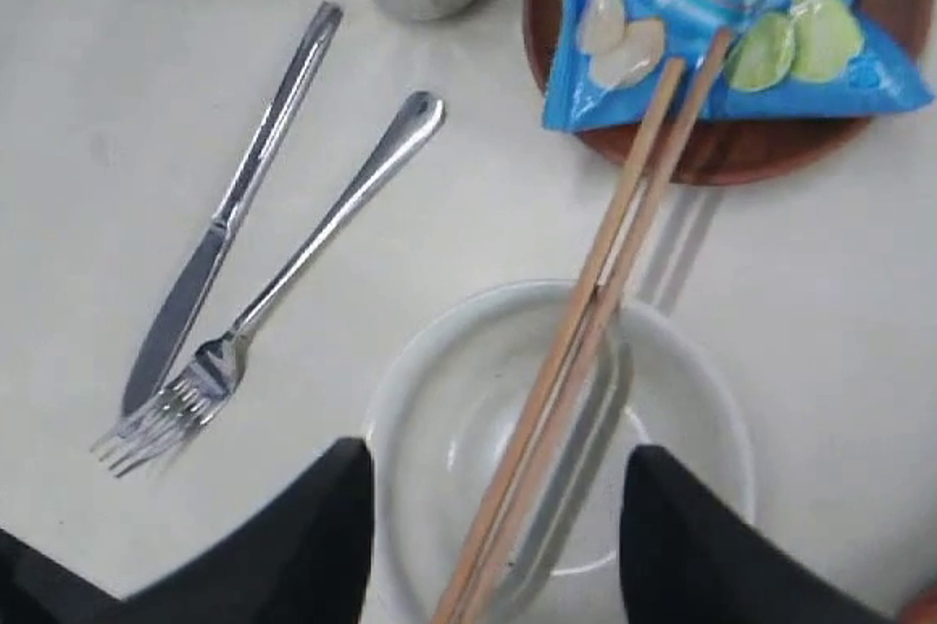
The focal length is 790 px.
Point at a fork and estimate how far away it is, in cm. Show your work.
Position in the image: (178, 411)
Opposite edges: (115, 475), (444, 109)
Span in pixels = sqrt((444 - 115)**2 + (475 - 109)**2) = 492 px
Actual span ~ 21.5 cm
Depth = focal length * actual span / span in pixels = 790 * 21.5 / 492 = 34.5 cm
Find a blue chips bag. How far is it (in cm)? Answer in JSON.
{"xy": [644, 4], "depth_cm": 27.7}
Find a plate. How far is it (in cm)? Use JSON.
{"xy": [736, 152], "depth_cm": 29.9}
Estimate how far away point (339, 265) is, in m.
0.344
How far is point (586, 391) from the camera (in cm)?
30.2
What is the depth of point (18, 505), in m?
0.360
